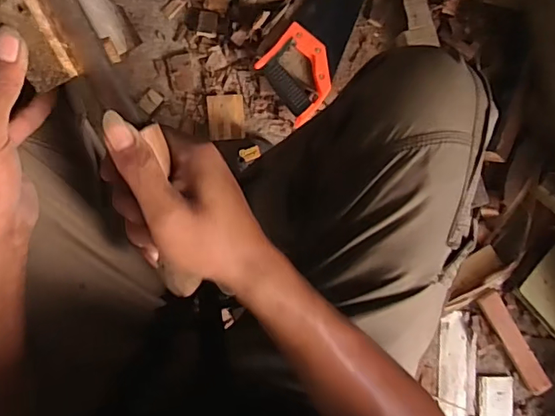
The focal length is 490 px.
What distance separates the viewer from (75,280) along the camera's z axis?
37.0 cm

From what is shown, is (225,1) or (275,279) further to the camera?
(225,1)

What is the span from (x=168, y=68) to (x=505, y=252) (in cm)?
65.8

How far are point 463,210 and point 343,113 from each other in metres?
0.133

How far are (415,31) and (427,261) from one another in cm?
51.7

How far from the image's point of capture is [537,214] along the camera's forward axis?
0.850 meters

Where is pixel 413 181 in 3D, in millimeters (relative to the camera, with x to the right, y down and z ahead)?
(110, -22, 398)

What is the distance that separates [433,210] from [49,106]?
0.302 m

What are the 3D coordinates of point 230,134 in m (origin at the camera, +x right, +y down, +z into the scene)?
(-0.079, -0.123, 0.807)

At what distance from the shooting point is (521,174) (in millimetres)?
837

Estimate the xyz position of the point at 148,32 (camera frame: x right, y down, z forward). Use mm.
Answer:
(-215, -292, 798)

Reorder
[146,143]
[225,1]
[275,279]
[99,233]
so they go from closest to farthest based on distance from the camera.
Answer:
[146,143] → [275,279] → [99,233] → [225,1]

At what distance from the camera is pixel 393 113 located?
1.297 ft

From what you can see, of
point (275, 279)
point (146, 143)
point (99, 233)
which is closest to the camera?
point (146, 143)

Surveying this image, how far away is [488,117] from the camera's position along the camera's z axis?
16.60 inches

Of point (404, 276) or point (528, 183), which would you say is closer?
point (404, 276)

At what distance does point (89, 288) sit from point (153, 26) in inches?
22.09

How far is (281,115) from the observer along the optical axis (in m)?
0.822

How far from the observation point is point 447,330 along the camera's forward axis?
862 millimetres

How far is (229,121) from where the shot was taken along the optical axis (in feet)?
2.629

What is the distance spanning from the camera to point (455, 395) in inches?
33.86

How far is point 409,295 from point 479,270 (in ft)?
1.612
